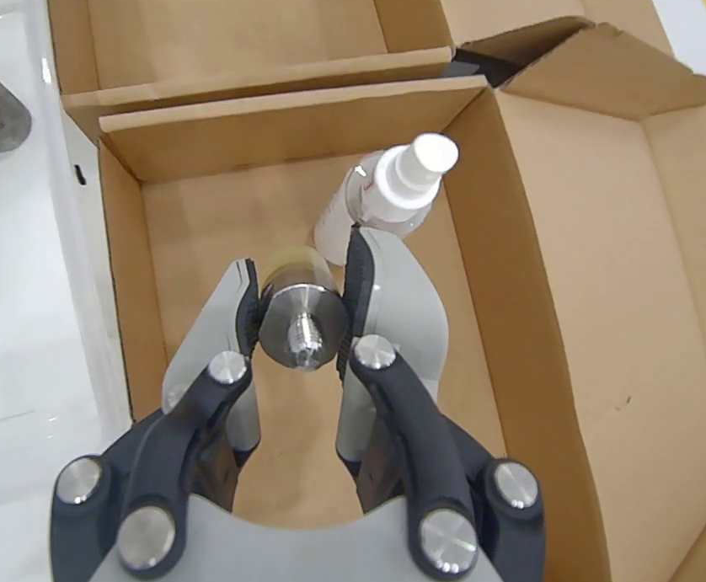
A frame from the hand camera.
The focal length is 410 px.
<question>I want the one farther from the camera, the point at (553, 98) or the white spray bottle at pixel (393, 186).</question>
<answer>The point at (553, 98).</answer>
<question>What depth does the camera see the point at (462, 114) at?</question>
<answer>25.0 cm.</answer>
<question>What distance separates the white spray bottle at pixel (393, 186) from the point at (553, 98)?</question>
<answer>17.1 cm.</answer>
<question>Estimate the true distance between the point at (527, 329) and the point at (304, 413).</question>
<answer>14.3 cm.</answer>
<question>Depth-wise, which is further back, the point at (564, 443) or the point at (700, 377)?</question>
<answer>The point at (700, 377).</answer>
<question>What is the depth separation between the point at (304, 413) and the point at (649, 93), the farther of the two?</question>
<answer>3.9 cm.</answer>
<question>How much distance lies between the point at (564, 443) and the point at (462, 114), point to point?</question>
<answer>20.2 cm.</answer>
